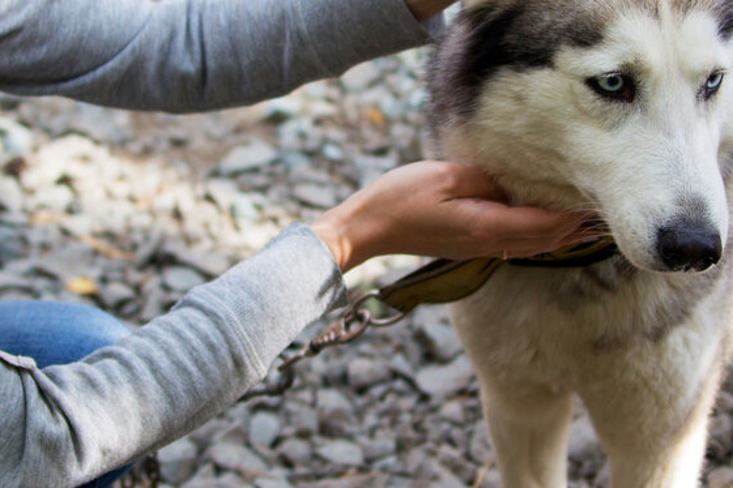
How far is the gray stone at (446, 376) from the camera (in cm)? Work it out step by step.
Edge pixels: (418, 390), (471, 364)
Real span ≈ 15.3 cm
Span in pixels = sqrt((471 - 418)^2 + (390 - 364)^2) = 59 px
Focal length ≈ 1180 px
Depth = focal length * real span / span in pixels = 1180 * 15.3 / 59 = 306.0 cm
